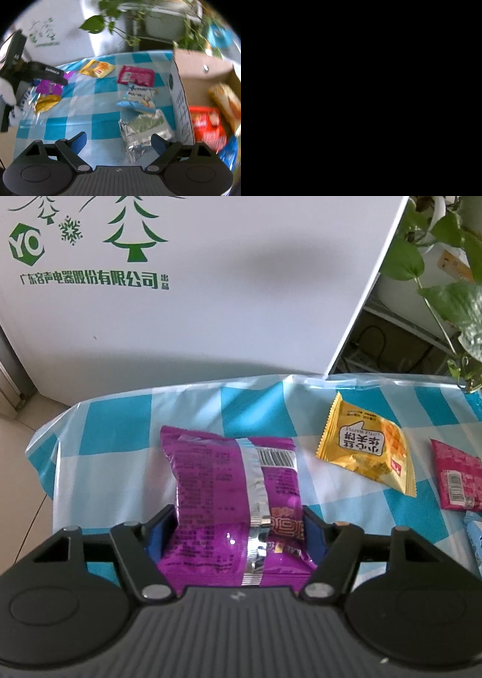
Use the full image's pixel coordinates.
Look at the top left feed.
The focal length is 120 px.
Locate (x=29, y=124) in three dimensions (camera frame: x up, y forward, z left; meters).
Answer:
(-0.065, 0.234, 0.234)

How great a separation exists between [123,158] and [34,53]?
0.68m

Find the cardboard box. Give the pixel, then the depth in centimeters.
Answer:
(201, 68), 23.1 centimeters

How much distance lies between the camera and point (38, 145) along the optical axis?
6.7 cm

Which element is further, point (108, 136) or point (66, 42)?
point (66, 42)

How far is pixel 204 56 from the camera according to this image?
0.689 ft

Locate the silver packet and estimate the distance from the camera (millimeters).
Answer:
[143, 131], 178 millimeters

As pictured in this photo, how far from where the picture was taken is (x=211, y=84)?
24.6 cm

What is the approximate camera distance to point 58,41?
0.37m

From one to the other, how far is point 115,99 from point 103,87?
0.05 metres

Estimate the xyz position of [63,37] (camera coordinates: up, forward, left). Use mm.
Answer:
(216, 352, 200)

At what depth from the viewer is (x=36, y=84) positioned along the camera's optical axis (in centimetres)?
26.3

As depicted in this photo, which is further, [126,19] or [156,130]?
[126,19]

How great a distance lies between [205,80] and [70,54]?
18.09 inches

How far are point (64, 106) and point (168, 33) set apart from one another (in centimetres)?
54.2

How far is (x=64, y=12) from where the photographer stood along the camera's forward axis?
26.1cm

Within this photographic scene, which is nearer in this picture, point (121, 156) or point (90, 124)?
point (121, 156)

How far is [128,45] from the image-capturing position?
0.61 meters

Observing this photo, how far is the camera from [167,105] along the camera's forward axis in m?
0.24
